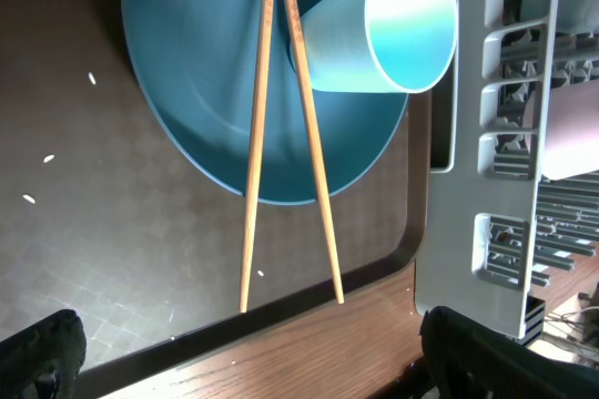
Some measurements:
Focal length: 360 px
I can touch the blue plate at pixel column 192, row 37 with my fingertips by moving 0.04 m left, 0.07 m up and 0.17 m forward.
